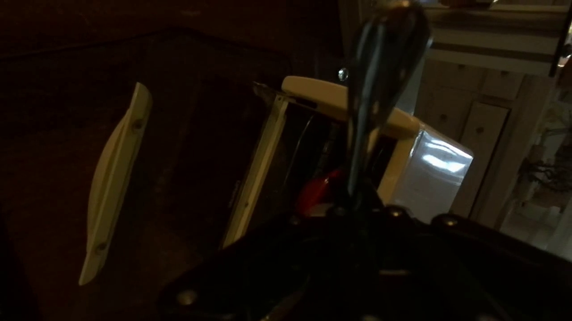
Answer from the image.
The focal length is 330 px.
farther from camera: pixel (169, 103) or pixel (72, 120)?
pixel (169, 103)
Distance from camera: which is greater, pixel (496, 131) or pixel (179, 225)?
pixel (496, 131)
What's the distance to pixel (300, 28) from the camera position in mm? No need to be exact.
424
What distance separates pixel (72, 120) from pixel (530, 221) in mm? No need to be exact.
2205
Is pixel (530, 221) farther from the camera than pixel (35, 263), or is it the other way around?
pixel (530, 221)
